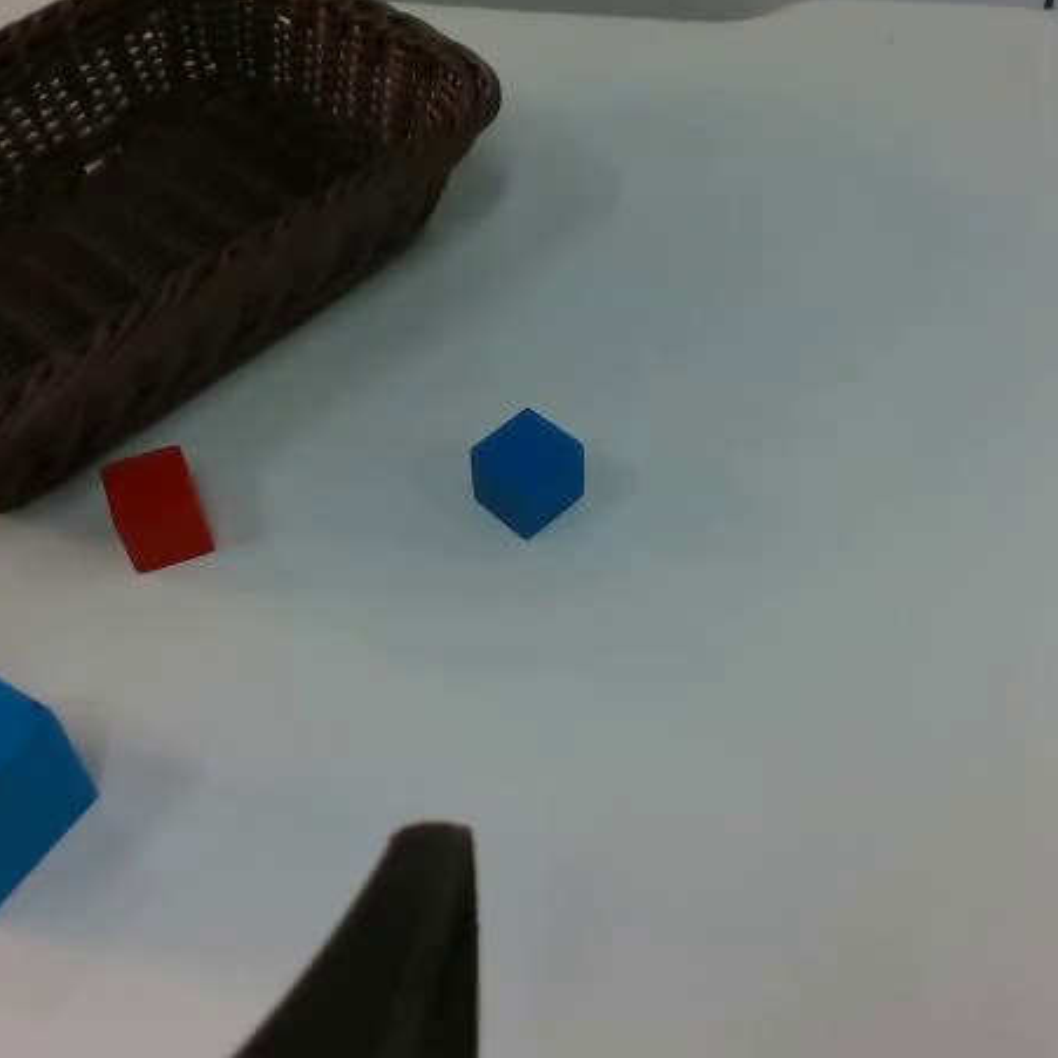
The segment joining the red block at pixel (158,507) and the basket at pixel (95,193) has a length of 21.5 centimeters.
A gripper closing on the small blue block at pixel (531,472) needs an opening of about 4.1 centimeters.
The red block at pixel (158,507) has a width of 3.0 centimeters.
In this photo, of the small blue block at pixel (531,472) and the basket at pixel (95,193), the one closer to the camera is the small blue block.
